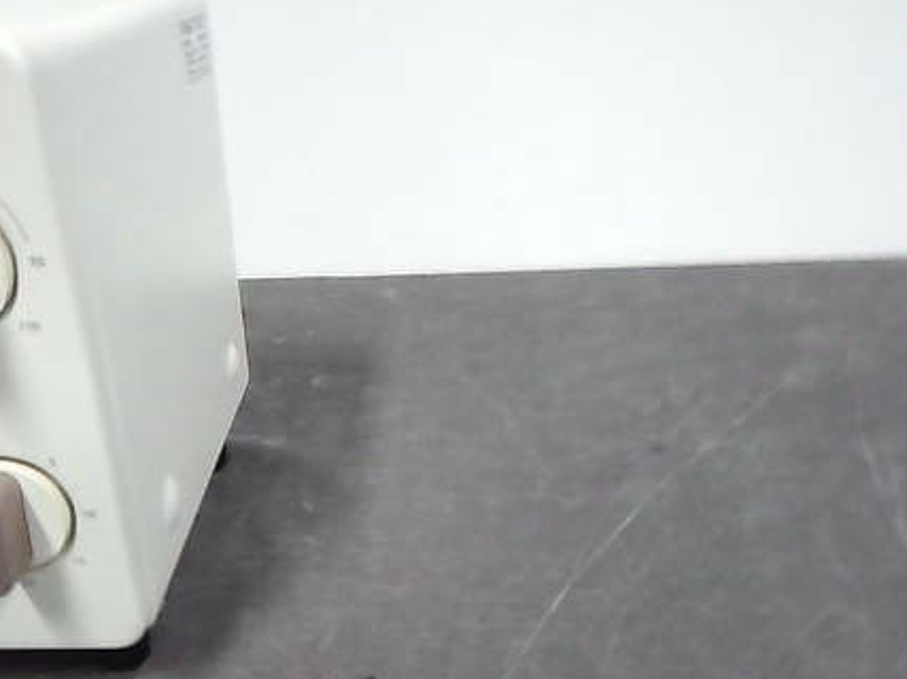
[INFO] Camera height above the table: 0.219 m
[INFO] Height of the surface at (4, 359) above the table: 0.126 m
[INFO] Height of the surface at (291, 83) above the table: 0.134 m
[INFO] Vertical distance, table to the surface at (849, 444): 0.000 m
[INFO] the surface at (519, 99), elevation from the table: 0.117 m
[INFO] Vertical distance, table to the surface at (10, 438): 0.102 m
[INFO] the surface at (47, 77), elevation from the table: 0.193 m
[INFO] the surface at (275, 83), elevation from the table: 0.135 m
